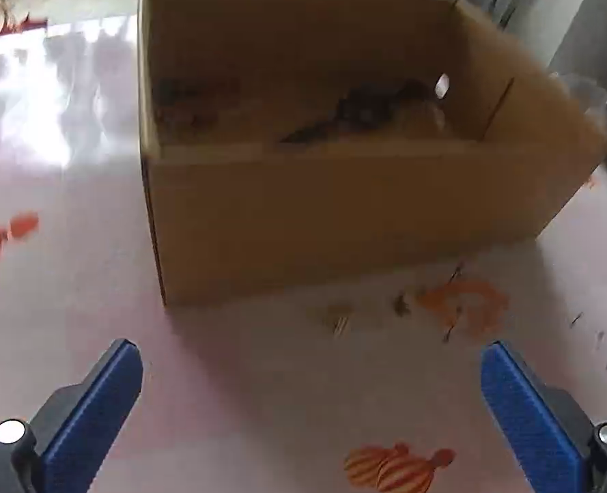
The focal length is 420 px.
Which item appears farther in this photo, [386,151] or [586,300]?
[586,300]

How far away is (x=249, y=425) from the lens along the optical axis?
7.99 inches

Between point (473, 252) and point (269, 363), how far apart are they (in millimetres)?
179

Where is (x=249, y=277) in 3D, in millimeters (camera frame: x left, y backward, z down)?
(30, -230, 17)

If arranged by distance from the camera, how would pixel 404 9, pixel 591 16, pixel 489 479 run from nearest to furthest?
1. pixel 489 479
2. pixel 404 9
3. pixel 591 16

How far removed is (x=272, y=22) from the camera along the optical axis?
1.004 ft

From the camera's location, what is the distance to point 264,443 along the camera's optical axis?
199mm

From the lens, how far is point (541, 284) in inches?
11.85

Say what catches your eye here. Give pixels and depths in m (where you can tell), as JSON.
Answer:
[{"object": "pink table", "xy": [238, 420], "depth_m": 0.203}, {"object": "bead bracelet", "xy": [190, 96]}, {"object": "open cardboard box", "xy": [347, 202], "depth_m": 0.195}, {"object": "black watch", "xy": [361, 110], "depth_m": 0.358}]

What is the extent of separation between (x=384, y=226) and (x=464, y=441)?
0.446ft

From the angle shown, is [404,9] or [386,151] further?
[404,9]

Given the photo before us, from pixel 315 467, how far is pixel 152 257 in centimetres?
15.6

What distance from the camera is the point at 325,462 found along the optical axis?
19.8cm

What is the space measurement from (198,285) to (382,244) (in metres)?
0.108

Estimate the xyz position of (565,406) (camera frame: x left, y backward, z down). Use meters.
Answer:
(-0.057, -0.075, 0.036)

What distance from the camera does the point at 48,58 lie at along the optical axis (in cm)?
35.6

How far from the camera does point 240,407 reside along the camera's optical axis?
0.682ft

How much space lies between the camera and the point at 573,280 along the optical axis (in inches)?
12.27
